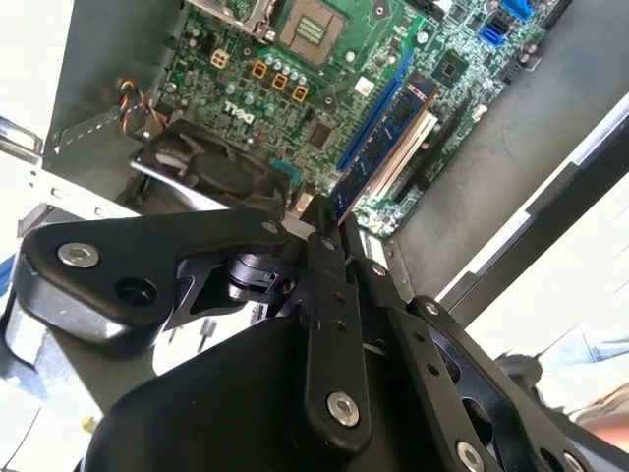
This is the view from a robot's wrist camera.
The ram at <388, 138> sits 14 cm from the camera.
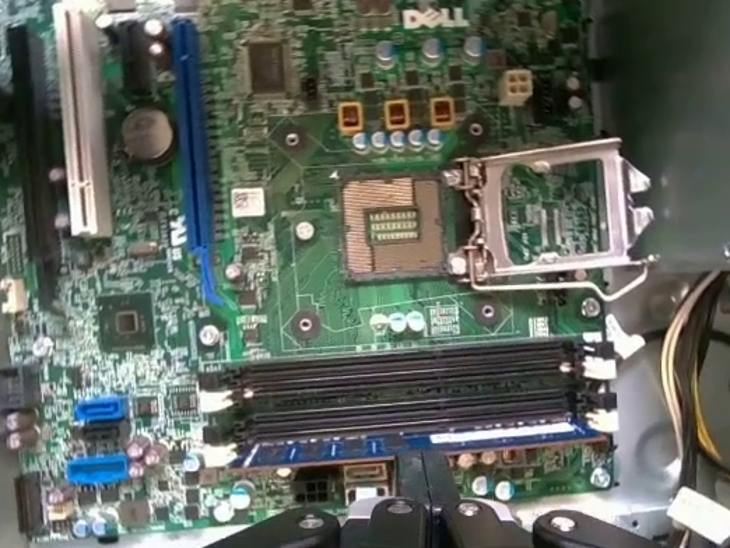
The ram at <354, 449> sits 21 cm from the camera.
